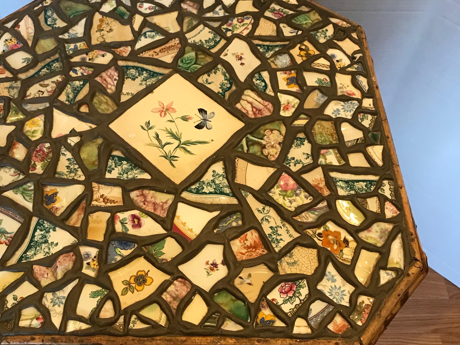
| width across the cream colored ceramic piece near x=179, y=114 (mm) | 172 |
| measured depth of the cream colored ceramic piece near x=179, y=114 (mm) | 1056 |
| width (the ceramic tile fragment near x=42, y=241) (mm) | 59 |
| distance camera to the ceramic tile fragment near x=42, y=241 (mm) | 939 |
